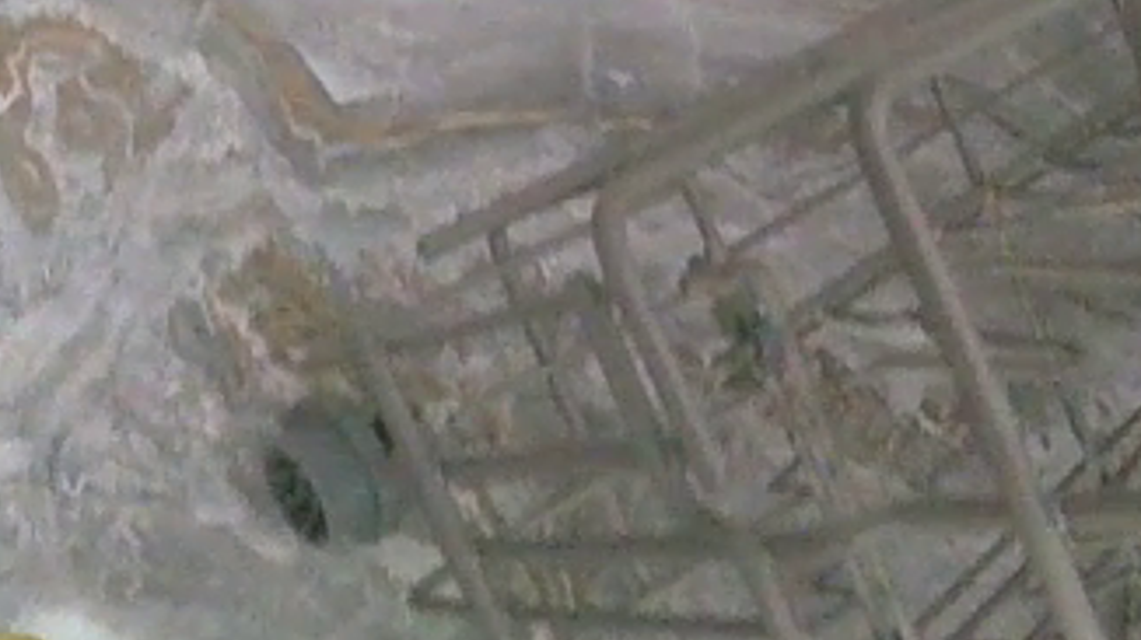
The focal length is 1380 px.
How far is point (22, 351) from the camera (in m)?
0.293
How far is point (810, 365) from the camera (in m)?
0.420
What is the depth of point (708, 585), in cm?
38.2
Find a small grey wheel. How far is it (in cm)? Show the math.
Position in the image: (327, 452)
Edge pixels: (332, 407), (332, 543)
Size in the image = 543 - 407 = 136 px
Real size ≈ 2.9 cm
Distance = focal length * real size / size in the image = 1380 * 2.9 / 136 = 29.4 cm
